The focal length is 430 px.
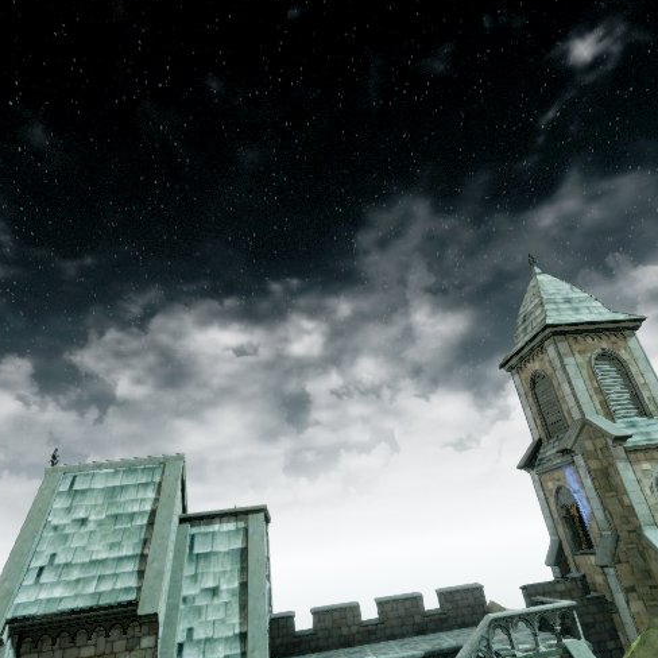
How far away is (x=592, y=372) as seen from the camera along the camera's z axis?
21877 millimetres

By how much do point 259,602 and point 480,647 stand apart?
816 centimetres

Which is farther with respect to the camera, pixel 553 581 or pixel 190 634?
pixel 553 581

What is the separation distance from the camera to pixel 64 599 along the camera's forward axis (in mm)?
14523

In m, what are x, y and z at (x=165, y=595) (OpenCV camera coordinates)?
(-5.86, 9.63, 15.62)

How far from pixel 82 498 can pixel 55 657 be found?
5.20 metres

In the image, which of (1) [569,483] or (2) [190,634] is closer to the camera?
(2) [190,634]

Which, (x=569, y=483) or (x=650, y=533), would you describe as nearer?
(x=650, y=533)

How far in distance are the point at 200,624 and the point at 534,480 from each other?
18171 mm

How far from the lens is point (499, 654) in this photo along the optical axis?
51.1ft

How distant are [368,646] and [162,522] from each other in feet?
37.6

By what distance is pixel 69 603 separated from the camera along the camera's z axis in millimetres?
14403

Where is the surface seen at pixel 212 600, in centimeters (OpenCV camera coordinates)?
(-427, 1006, 1597)

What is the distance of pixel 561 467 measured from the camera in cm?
2133

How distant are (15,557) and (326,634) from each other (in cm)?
1367

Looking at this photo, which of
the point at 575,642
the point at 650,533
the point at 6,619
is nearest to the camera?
the point at 6,619

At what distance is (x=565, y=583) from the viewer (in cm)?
1918

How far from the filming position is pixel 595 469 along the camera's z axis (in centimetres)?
1962

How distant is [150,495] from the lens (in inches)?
695

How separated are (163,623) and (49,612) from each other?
3630 mm

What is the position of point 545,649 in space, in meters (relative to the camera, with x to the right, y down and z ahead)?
(7.89, 11.72, 15.65)

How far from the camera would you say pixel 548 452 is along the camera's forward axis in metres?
23.0

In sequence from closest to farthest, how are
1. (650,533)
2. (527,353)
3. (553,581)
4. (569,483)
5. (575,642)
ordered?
(575,642)
(650,533)
(553,581)
(569,483)
(527,353)
